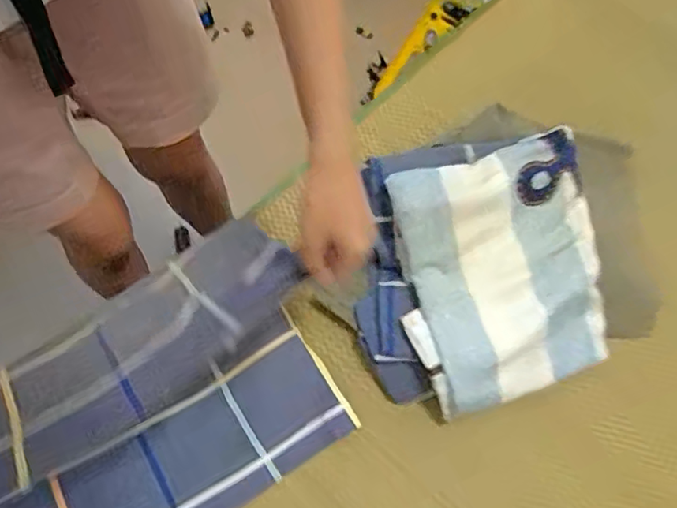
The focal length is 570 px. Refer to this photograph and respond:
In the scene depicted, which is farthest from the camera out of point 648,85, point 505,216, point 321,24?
point 648,85

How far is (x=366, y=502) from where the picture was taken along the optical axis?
23.44 inches

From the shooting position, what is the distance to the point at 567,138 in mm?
649

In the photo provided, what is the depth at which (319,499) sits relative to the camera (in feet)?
1.950

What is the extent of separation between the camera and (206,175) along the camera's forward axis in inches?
30.70

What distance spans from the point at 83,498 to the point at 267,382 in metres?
0.229

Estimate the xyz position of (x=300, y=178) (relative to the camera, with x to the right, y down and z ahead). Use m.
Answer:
(-0.054, -0.095, 0.759)

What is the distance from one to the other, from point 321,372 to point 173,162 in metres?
0.341

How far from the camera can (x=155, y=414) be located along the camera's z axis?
0.589 m

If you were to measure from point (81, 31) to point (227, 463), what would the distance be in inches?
18.23

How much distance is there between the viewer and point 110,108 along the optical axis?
2.003 ft

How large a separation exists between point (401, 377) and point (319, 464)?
13.1 centimetres

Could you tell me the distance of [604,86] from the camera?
5.108 ft

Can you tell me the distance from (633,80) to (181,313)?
1355 millimetres

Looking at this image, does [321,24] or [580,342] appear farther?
[580,342]

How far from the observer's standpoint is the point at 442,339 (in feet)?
2.040

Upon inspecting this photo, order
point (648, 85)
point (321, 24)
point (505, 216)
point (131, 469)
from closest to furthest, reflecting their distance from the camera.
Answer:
point (321, 24), point (131, 469), point (505, 216), point (648, 85)

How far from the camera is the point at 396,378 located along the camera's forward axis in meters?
0.623

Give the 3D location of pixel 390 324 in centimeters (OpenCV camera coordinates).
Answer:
(5.4, 8.1, 64.1)

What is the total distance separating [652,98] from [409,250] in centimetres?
105.6

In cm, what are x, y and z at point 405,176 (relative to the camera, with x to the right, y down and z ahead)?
(6.8, -8.1, 64.0)

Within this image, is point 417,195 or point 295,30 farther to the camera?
point 417,195

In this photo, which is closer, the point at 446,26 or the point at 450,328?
the point at 450,328
